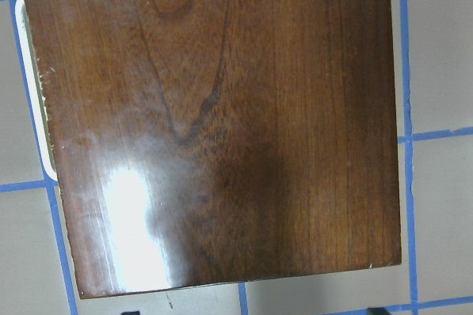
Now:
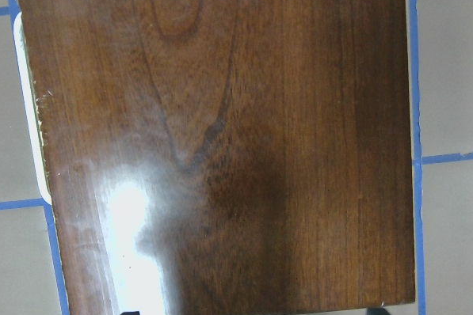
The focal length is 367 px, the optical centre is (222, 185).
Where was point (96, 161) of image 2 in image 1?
[98, 135]
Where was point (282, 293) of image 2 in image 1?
[276, 257]
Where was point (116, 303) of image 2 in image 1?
[120, 269]
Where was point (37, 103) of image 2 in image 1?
[41, 79]
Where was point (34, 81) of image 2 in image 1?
[37, 59]
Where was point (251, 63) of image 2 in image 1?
[243, 38]
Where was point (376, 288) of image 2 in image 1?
[365, 251]
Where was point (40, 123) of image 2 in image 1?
[43, 98]
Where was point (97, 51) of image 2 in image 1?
[97, 28]
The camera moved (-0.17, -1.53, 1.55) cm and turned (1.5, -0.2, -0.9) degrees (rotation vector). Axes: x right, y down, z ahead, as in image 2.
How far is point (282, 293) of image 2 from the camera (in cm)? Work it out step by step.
Same point in image 1: (276, 257)
Lens distortion: small
Without the rotation = (276, 257) rotated by (-1.5, 0.2, 0.9) degrees = (276, 268)
Shift in y = 268 - 293 = -25 px
Pixels from centre = 268 - 185 = 83 px
Depth = (focal length * move down - pixels from centre * move ahead) / shift = (367 * (-1.53) - 83 * 1.55) / (-25) = (-561.51 - 128.65) / (-25) = -690.16 / (-25) = 27.6 cm
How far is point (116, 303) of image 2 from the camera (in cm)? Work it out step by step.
Same point in image 1: (120, 269)
Lens distortion: small
Without the rotation = (120, 269) rotated by (-1.5, 0.2, 0.9) degrees = (119, 277)
Shift in y = 277 - 303 = -26 px
Pixels from centre = 277 - 185 = 92 px
Depth = (focal length * move down - pixels from centre * move ahead) / shift = (367 * (-1.53) - 92 * 1.55) / (-26) = (-561.51 - 142.6) / (-26) = -704.11 / (-26) = 27.1 cm
